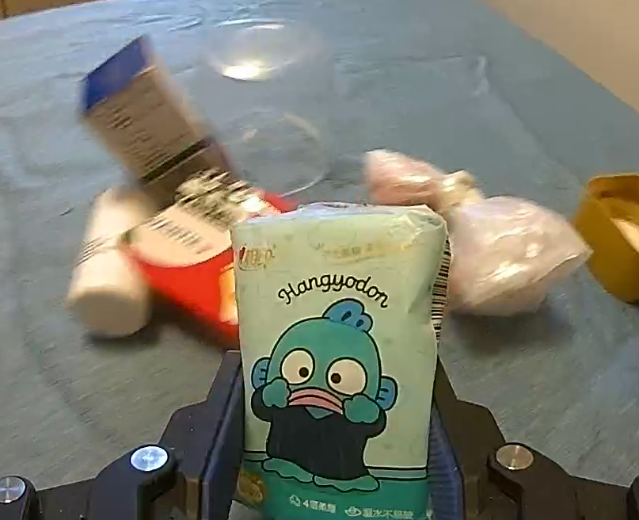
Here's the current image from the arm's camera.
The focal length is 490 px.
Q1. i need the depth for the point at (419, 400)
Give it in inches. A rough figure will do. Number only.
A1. 4

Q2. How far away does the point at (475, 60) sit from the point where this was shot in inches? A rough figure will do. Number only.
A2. 15

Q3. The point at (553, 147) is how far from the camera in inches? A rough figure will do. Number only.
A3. 12

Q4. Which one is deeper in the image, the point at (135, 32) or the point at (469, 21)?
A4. point at (469, 21)

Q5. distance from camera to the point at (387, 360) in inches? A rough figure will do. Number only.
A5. 4

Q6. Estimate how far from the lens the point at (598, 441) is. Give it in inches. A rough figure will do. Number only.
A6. 6

